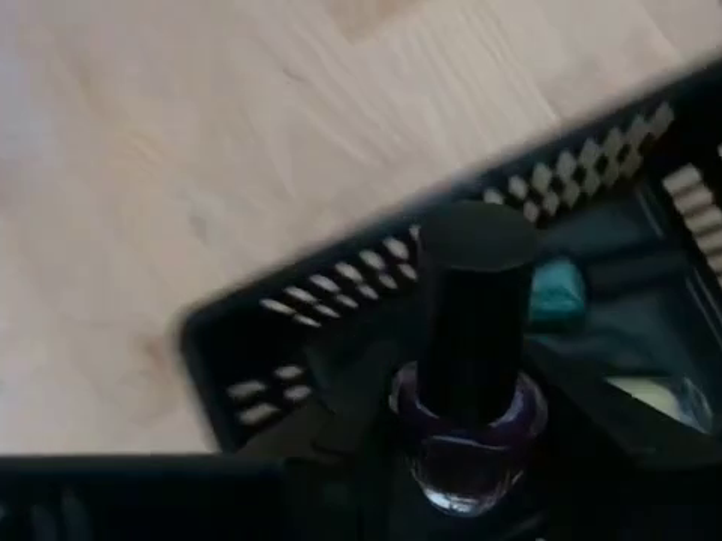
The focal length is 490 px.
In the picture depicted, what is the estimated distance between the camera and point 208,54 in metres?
0.184

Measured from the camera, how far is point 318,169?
173mm

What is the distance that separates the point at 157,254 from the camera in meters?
0.178

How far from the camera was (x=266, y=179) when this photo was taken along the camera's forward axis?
175 millimetres

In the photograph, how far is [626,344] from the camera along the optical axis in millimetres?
149

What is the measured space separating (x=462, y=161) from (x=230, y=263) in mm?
87

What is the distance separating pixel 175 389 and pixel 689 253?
6.95 inches

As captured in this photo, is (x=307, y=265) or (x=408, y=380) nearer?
(x=408, y=380)

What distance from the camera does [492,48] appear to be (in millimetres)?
169

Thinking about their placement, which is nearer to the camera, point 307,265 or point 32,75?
point 307,265

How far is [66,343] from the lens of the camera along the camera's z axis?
179 millimetres

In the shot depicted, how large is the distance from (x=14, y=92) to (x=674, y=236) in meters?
0.242

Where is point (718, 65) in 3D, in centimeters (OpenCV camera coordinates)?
(8.2, -4.7, 10.4)

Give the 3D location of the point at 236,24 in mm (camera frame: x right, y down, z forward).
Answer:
(-45, -91, 184)

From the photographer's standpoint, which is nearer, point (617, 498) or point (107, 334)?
point (617, 498)

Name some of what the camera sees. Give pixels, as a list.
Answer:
- purple nail polish bottle [467, 414]

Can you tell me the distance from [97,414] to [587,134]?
17.6 cm

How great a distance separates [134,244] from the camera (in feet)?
0.589
